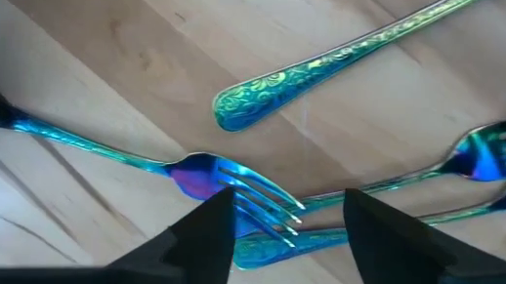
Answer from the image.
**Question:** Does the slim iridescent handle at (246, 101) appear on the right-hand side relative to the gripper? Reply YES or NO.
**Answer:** NO

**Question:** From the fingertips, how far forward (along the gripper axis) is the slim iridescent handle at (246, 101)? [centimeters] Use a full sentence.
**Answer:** Ignoring sideways offset, the slim iridescent handle at (246, 101) is ahead of the fingertips along the gripper's axis by 4.2 centimeters.

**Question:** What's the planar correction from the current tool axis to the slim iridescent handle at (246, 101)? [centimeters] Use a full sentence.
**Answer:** The alignment correction needed for the slim iridescent handle at (246, 101) in the tool frame is 1.8 centimeters left and 2.5 centimeters up.

